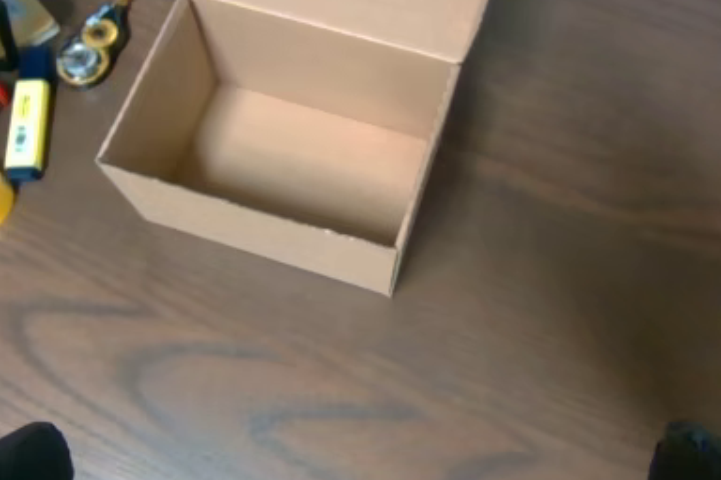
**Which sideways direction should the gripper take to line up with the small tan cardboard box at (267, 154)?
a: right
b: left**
b

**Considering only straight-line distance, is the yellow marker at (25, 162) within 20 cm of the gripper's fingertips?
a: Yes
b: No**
b

